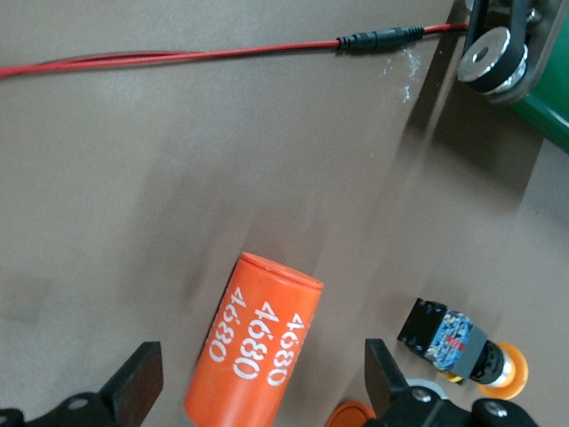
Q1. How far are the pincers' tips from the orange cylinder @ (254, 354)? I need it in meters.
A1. 0.009 meters.

